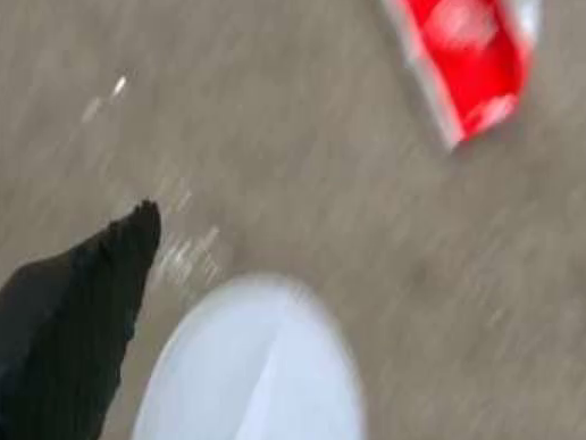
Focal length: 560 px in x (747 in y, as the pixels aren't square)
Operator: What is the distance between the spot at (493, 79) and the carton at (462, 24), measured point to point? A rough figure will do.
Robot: about 40 millimetres
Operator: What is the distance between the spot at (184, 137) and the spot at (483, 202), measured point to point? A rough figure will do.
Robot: about 202 millimetres
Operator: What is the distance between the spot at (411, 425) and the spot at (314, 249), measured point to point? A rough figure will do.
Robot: about 95 millimetres
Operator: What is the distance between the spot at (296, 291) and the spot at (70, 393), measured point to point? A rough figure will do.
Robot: about 229 millimetres
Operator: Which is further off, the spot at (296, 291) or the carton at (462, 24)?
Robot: the carton at (462, 24)
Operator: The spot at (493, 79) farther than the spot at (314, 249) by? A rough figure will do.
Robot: about 71 millimetres
